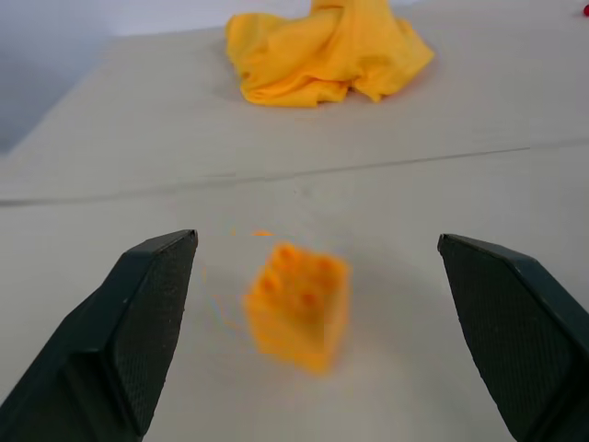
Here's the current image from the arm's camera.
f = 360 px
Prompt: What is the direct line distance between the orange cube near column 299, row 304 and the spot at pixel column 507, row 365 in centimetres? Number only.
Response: 10.8

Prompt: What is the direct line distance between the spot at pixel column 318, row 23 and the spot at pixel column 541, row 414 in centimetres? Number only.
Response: 35.2

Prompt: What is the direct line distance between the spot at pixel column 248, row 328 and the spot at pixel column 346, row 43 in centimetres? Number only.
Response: 27.4

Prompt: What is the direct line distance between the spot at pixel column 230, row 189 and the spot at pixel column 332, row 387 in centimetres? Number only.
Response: 15.8

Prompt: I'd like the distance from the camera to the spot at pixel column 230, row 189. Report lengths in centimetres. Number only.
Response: 25.9

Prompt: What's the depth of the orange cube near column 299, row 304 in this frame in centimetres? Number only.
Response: 17.1

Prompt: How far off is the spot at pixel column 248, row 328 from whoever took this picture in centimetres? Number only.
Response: 16.2

